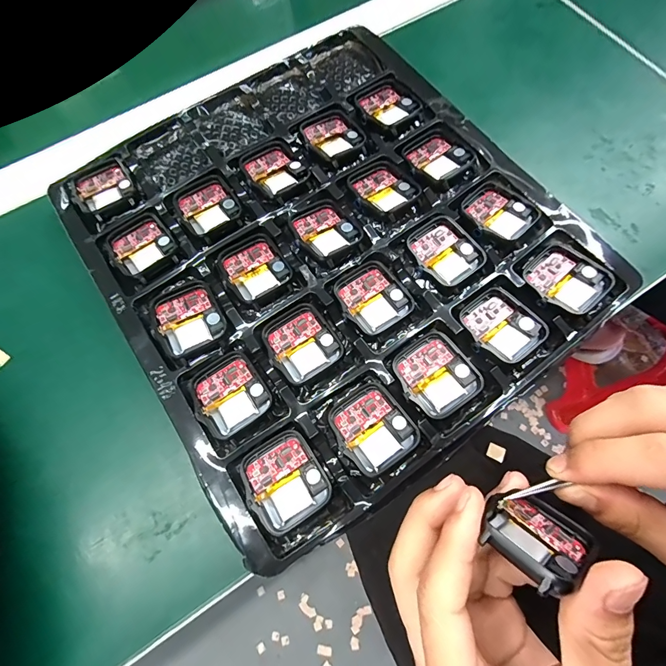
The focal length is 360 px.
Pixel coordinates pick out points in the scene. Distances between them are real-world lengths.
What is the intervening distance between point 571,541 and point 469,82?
328 millimetres

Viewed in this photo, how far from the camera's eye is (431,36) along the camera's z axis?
311 mm

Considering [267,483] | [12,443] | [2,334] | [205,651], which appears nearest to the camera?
[267,483]

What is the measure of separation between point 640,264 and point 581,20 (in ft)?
0.803

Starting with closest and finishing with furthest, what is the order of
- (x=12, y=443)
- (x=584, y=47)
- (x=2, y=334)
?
(x=12, y=443) < (x=2, y=334) < (x=584, y=47)

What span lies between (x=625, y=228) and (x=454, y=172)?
5.16 inches

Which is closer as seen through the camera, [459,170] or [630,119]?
[459,170]

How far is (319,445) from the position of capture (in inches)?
7.67

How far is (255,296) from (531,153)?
0.778ft

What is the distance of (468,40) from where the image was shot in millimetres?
310

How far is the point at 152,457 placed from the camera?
211 mm

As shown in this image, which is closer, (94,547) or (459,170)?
(94,547)

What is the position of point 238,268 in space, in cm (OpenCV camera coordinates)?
(-5.9, -4.0, 22.3)

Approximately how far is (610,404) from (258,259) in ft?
0.644

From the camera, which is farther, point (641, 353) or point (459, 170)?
point (641, 353)

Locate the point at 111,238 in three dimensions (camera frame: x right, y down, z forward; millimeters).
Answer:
(-143, -61, 233)

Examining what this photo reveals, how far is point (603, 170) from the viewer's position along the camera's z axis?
0.271 m

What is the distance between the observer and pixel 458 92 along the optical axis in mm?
298

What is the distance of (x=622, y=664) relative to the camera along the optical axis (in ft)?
0.399

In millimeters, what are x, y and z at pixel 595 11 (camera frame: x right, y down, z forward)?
(235, -288, 324)

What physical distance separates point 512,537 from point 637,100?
0.352m

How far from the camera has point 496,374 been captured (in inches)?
7.73

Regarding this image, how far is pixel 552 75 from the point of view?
30.1 cm
